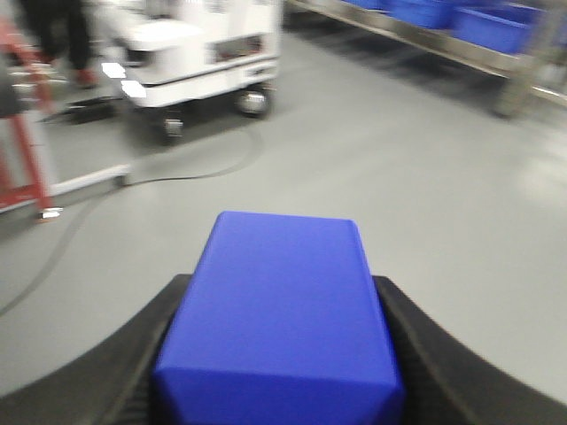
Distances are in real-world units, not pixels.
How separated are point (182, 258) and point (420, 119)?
5.166 ft

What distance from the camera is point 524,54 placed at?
7.420 feet

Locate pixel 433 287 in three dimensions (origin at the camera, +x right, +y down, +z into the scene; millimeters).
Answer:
(503, 298, 1460)

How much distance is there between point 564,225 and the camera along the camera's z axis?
174.7cm

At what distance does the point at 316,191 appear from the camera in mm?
1855

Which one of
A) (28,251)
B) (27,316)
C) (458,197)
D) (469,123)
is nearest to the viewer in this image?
(27,316)

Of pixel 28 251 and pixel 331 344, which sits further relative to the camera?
pixel 28 251

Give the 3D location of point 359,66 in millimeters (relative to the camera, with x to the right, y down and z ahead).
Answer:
(526, -896, 2999)

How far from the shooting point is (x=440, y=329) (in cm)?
9.4

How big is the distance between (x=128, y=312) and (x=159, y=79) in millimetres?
1012

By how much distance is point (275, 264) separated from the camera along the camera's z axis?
0.11 meters

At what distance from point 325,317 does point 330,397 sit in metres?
0.02

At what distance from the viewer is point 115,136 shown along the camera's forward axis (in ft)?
6.97

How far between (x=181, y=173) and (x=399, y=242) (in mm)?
958

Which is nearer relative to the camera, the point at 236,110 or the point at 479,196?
the point at 479,196

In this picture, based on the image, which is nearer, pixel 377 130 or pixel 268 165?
pixel 268 165

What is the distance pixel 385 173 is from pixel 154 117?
1.08 m

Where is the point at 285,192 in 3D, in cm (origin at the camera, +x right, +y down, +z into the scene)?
(1.5, -2.2, 183.8)

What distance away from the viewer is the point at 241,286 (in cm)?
10.3

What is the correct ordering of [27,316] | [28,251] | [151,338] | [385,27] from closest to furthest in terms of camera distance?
1. [151,338]
2. [27,316]
3. [28,251]
4. [385,27]

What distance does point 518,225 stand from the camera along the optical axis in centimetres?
173.6

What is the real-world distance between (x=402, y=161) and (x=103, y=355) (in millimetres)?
2092

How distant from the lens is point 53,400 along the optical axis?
0.07 metres
